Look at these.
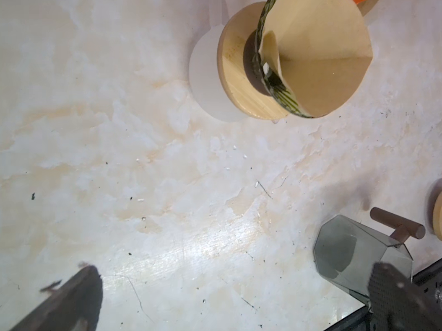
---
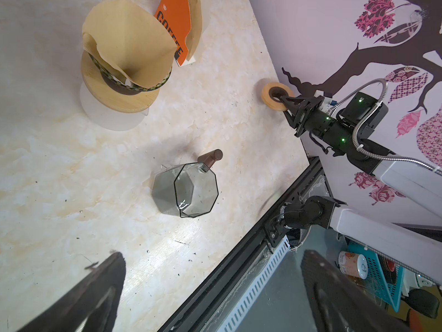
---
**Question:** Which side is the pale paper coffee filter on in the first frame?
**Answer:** right

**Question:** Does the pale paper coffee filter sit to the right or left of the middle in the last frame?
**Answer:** left

